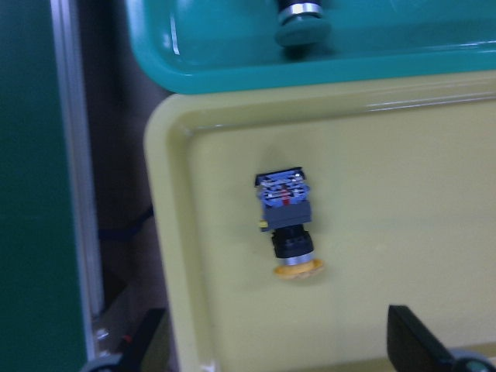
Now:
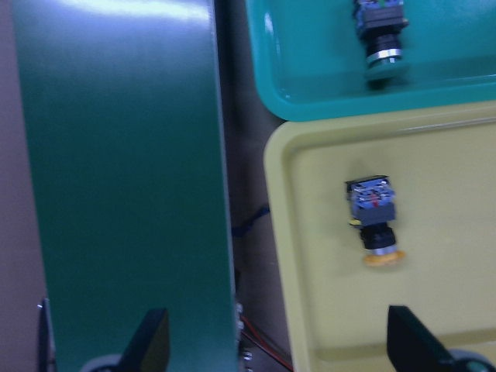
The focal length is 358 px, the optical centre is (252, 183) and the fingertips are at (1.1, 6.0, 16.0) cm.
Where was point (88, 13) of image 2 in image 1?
out of view
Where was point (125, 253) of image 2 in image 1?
out of view
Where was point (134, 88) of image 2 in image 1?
out of view
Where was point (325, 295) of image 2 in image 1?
[232, 313]
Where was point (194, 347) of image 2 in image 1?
out of view
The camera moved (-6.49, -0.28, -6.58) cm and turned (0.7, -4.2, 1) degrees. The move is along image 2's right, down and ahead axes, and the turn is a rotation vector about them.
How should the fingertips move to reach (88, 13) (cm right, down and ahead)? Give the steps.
In image 1: out of view, so can't triangulate
Depth ≈ 26.0 cm
Right of the camera = (x − centre x) × depth / focal length = (88 − 252) × 26.0 / 358 = -11.9 cm
Down from the camera = (y − centre y) × depth / focal length = (13 − 183) × 26.0 / 358 = -12.3 cm
From the fingertips = (right, down, depth) − fingertips = (-11.9, -12.3, 26.0) − (1.1, 6.0, 16.0) = (-13.0, -18.3, 10.0) cm
Between the fingers? no
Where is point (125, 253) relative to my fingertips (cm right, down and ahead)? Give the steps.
In image 1: out of view, so can't triangulate
Depth ≈ 27.8 cm
Right of the camera = (x − centre x) × depth / focal length = (125 − 252) × 27.8 / 358 = -9.9 cm
Down from the camera = (y − centre y) × depth / focal length = (253 − 183) × 27.8 / 358 = 5.4 cm
From the fingertips = (right, down, depth) − fingertips = (-9.9, 5.4, 27.8) − (1.1, 6.0, 16.0) = (-11.0, -0.6, 11.8) cm
Between the fingers? no
